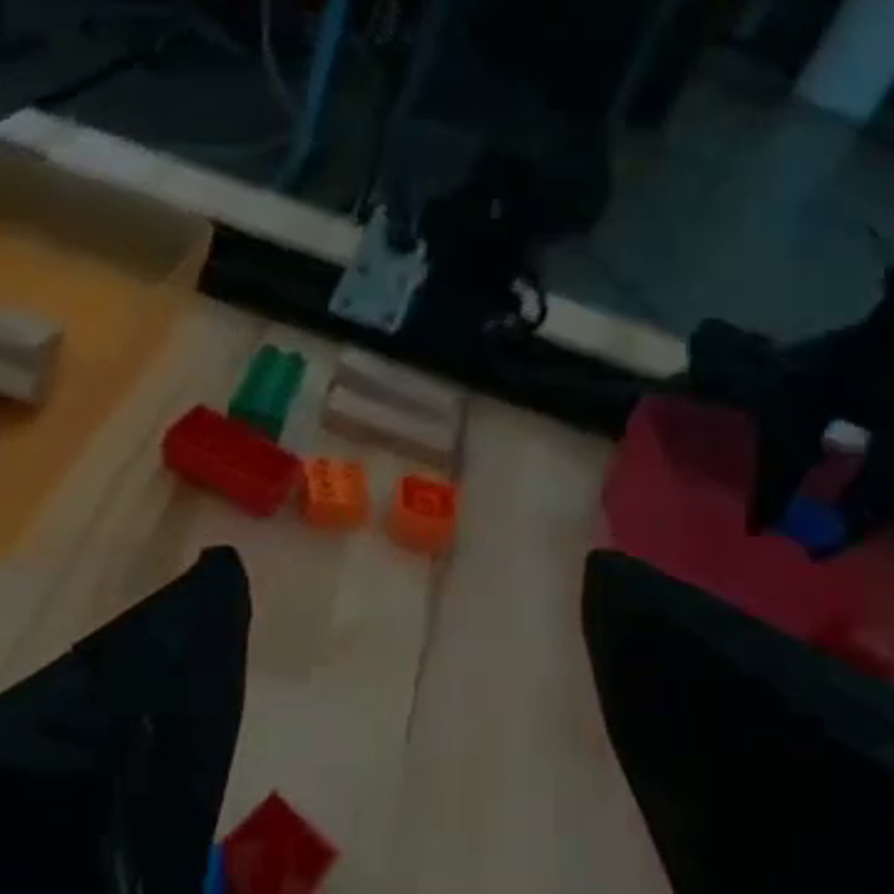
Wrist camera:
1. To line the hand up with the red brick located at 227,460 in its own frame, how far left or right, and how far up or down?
Left: 7.4 cm; down: 8.6 cm.
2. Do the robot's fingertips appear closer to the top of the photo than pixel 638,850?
Yes.
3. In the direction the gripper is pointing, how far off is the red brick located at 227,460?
28.2 cm.
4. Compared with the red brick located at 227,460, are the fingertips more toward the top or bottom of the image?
Bottom.
